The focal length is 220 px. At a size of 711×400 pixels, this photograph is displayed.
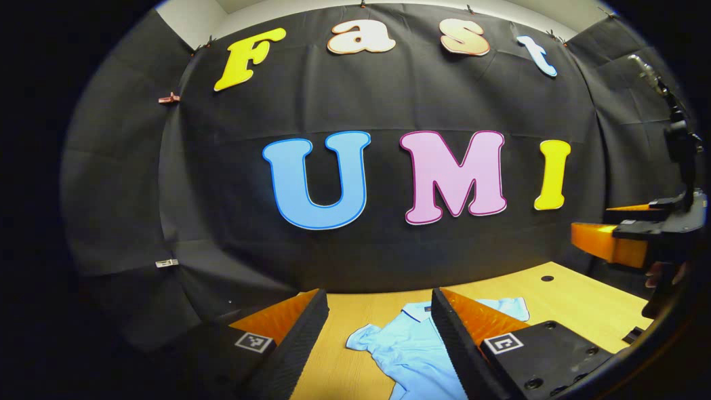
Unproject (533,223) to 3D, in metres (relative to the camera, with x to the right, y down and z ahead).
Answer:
(0.656, 0.108, 0.606)

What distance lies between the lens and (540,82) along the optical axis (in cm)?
52.9

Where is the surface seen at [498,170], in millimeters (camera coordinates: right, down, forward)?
(466, -108, 594)

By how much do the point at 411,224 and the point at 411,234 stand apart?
3.6 centimetres

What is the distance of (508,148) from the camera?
0.58m

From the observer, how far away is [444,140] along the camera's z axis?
1.970ft

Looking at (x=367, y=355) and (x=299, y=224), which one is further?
(x=299, y=224)

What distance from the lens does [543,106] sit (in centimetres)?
53.8

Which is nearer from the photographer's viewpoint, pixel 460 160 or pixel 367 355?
pixel 367 355

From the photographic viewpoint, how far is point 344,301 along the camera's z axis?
706 millimetres

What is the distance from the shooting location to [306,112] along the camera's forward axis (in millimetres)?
629

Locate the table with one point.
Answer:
[579, 299]

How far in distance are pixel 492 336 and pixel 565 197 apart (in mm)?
926

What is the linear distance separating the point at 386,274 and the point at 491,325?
0.67 meters

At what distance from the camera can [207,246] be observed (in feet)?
2.11

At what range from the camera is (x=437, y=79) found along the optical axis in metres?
0.59

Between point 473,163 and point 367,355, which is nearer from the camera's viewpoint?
point 367,355

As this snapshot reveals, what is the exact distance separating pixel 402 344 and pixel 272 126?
82.0 cm
